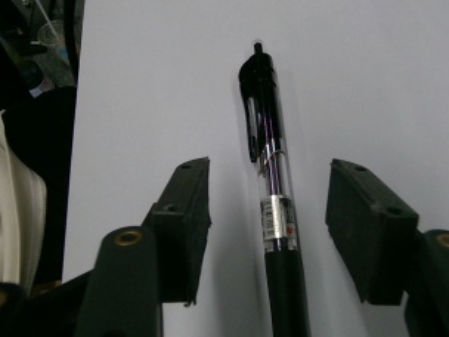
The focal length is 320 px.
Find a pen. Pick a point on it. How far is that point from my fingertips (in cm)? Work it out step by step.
Where the fingertips would meet: at (262, 178), depth ≈ 11.2 cm
Pen: at (256, 76), depth ≈ 13.9 cm
Forward = object depth - fingertip depth = 13.9 - 11.2 = 2.7 cm
Right of the fingertips ≈ -0.1 cm
Down from the fingertips ≈ -4.3 cm
Total distance = √(forward² + right² + down²) = √(2.7² + (-0.1)² + (-4.3)²) = 5.1 cm
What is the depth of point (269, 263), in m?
0.110
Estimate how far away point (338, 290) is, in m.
0.113
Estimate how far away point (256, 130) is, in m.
0.131
